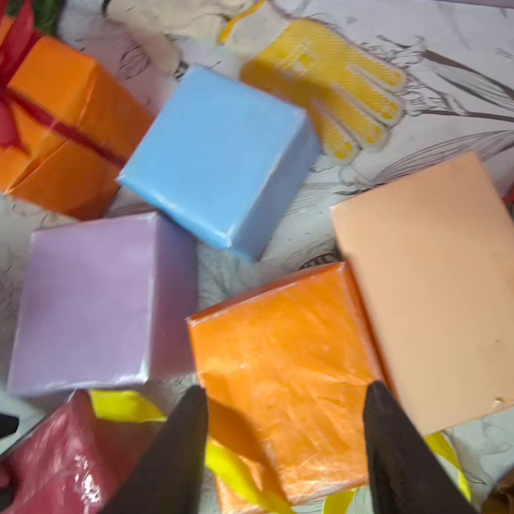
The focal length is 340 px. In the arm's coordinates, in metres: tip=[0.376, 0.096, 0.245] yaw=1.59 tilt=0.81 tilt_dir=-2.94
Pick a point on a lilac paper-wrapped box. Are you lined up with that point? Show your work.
Lilac paper-wrapped box: at (111, 282)
Going straight down, the gripper lands at: (327, 360)
Error right in the image ≈ -0.182 m
Error up in the image ≈ 0.054 m
Image right, in the arm's axes = (cos(yaw), sin(yaw)) = (cos(1.59), sin(1.59)) = (-0.019, 1.000)
Image up, in the arm's axes = (-sin(yaw), cos(yaw)) = (-1.000, -0.019)
Move = error right × image right + error up × image up = -0.182 × (-0.019, 1.000) + 0.054 × (-1.000, -0.019) = (-0.051, -0.183) m
Goal = tip + move = (0.376, 0.096) + (-0.051, -0.183) = (0.325, -0.087) m
Length of the move = √((-0.051)² + (-0.183)²) = 0.190 m
Lined up (within 0.02 m)? 0.190 ≥ 0.02, so no
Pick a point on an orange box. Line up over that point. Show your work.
Orange box: at (288, 368)
Going straight down, the gripper lands at: (327, 360)
Error right in the image ≈ -0.029 m
Error up in the image ≈ -0.004 m
Image right, in the arm's axes = (cos(yaw), sin(yaw)) = (cos(1.59), sin(1.59)) = (-0.019, 1.000)
Image up, in the arm's axes = (-sin(yaw), cos(yaw)) = (-1.000, -0.019)
Move = error right × image right + error up × image up = -0.029 × (-0.019, 1.000) + (-0.004) × (-1.000, -0.019) = (0.005, -0.029) m
Goal = tip + move = (0.376, 0.096) + (0.005, -0.029) = (0.381, 0.067) m
Length of the move = √(0.005² + (-0.029)²) = 0.029 m
Lined up already (within 0.02 m)? 0.029 ≥ 0.02, so no
